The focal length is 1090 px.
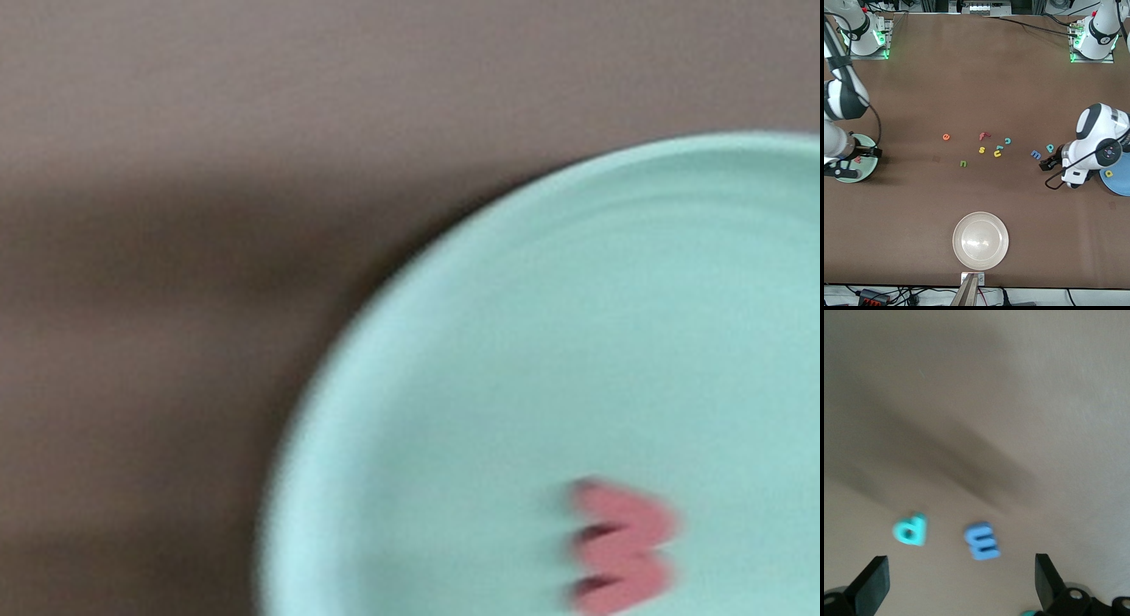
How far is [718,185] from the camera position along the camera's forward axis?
25.6cm

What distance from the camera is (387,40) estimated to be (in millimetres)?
252

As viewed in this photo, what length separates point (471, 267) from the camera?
24.6 cm

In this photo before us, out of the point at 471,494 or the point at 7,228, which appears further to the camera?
the point at 471,494

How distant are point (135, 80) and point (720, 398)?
0.517 feet

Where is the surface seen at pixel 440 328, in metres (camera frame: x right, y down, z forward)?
(0.006, 0.005, 0.253)

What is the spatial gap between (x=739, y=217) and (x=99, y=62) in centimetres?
14.9

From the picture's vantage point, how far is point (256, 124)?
25.0 centimetres

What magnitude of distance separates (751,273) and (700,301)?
1.3cm

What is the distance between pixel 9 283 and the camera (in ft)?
0.808

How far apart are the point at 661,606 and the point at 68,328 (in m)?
0.164

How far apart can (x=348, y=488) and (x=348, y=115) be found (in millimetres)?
86

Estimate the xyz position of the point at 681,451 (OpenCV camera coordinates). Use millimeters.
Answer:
(65, 36, 276)

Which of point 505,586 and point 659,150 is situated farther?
point 505,586

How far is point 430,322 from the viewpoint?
250 mm

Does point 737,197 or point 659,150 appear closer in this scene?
point 659,150

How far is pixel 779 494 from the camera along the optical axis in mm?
282

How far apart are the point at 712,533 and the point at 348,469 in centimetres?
9.5

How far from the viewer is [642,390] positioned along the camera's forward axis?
0.889 feet

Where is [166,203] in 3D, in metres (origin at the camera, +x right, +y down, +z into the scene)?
(-0.056, -0.024, 0.249)

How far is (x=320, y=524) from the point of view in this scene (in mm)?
250
